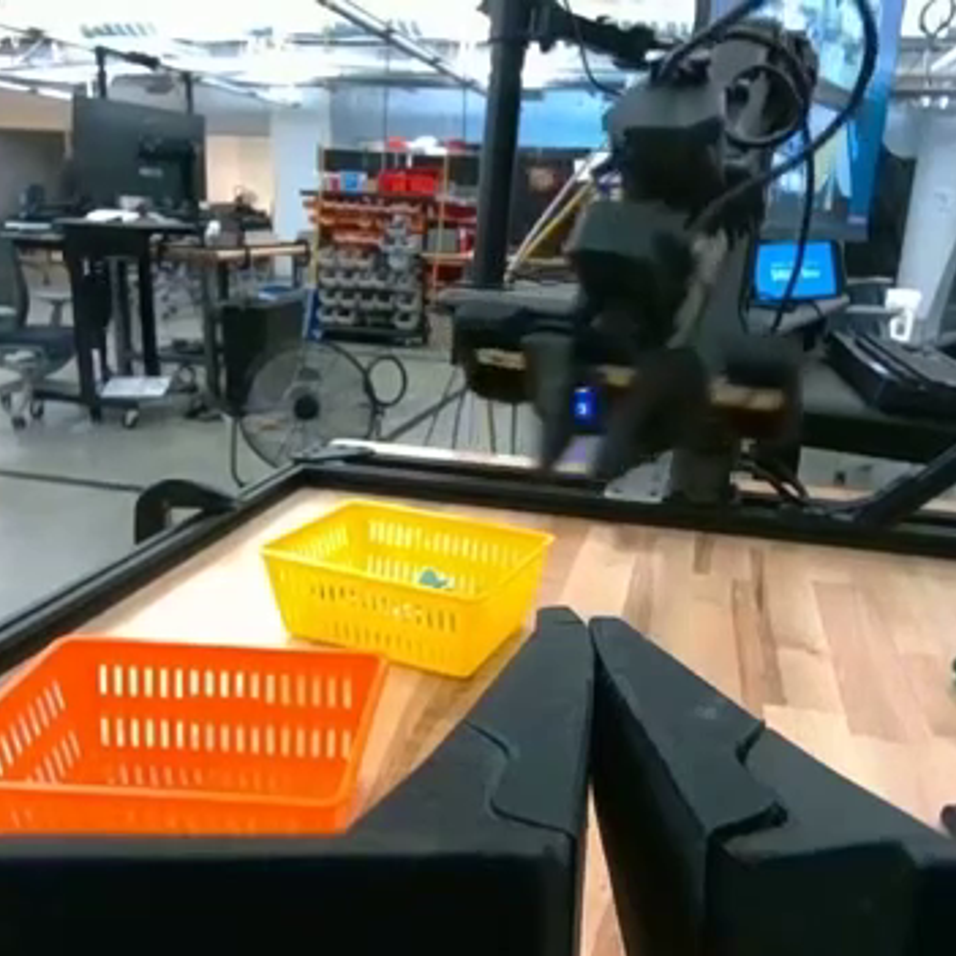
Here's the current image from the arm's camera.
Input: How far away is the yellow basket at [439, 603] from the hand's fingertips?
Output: ~40.6 centimeters.
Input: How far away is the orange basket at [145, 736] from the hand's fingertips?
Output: ~36.9 centimeters.
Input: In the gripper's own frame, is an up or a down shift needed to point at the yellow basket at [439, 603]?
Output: Down.
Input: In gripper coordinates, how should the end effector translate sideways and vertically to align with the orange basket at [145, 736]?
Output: 18.2 centimeters left / 19.3 centimeters down.
